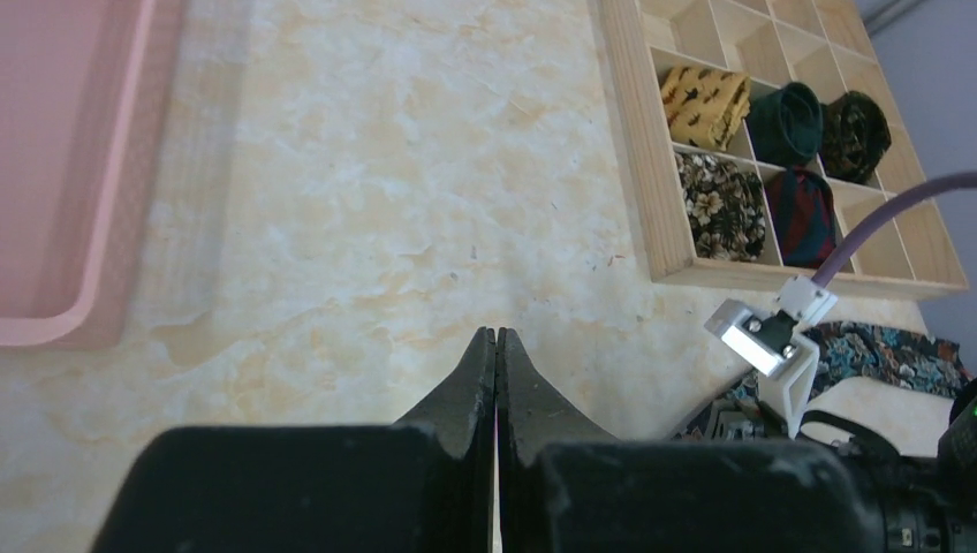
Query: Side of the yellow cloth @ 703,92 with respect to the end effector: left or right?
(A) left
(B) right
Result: (B) right
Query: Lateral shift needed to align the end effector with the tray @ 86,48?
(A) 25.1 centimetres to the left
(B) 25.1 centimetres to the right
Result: (A) 25.1 centimetres to the left
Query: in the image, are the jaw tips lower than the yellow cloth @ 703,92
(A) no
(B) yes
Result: (B) yes
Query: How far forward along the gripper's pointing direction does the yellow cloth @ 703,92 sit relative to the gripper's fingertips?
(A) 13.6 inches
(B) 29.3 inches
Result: (A) 13.6 inches
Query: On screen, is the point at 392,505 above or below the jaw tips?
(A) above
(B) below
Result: (B) below
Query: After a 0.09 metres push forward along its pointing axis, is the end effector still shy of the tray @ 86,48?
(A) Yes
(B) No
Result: (A) Yes
